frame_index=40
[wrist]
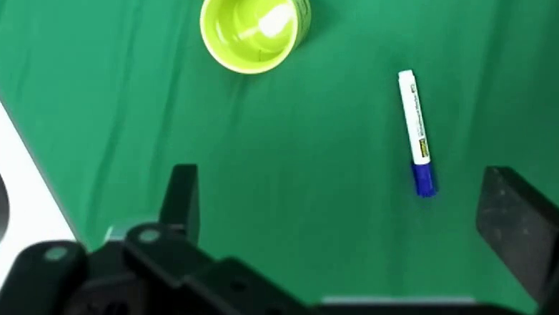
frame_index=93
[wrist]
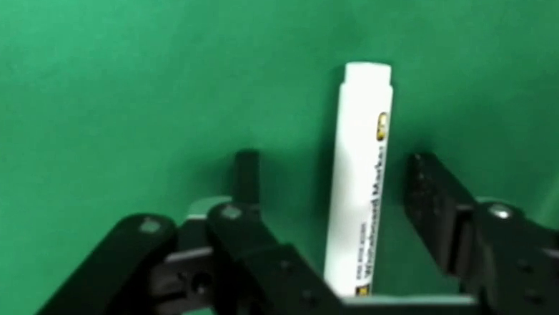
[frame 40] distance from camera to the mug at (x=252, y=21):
526 mm.
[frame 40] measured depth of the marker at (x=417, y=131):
523 mm.
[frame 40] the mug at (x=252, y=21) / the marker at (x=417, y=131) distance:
198 mm.
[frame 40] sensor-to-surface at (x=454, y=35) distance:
499 mm.
